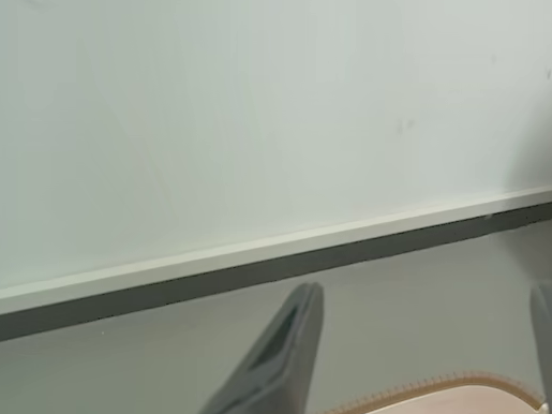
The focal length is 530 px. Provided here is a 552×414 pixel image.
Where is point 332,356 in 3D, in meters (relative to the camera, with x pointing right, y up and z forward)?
(0.062, -0.172, 0.594)

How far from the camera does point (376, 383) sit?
21.92 inches

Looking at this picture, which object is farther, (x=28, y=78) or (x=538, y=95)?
(x=538, y=95)

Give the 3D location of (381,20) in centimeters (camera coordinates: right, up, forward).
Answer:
(10.8, 19.0, 55.6)

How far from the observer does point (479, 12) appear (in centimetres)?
57.2

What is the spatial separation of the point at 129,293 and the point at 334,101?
32.2 centimetres

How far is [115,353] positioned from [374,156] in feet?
1.213

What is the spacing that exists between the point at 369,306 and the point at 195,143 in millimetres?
277

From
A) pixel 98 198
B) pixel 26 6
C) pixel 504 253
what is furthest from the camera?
pixel 504 253

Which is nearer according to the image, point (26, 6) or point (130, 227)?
point (26, 6)

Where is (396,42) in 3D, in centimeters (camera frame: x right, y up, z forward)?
(12.7, 17.5, 57.1)

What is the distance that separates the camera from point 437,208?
70.3 cm

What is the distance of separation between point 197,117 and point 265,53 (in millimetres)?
91

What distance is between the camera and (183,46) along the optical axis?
1.743 feet

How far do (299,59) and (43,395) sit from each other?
428mm

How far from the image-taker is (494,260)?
0.708m

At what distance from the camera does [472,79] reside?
0.614 metres

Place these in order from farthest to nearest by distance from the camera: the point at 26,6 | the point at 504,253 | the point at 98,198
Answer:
1. the point at 504,253
2. the point at 98,198
3. the point at 26,6

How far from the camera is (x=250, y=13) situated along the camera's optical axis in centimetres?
52.8

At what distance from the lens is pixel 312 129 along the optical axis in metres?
0.604

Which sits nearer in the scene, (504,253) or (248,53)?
(248,53)

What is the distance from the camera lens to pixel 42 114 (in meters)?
0.535

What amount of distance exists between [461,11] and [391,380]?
1.359 ft
